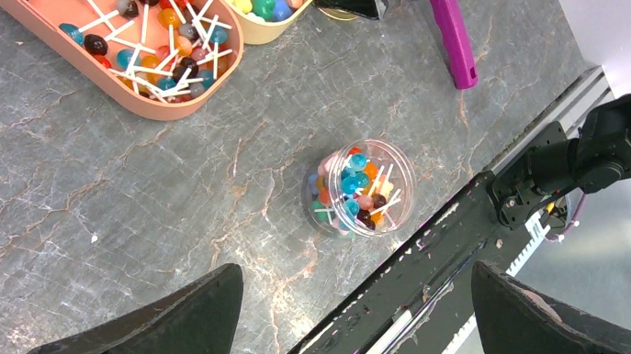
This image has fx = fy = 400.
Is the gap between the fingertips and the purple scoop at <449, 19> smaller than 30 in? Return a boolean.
True
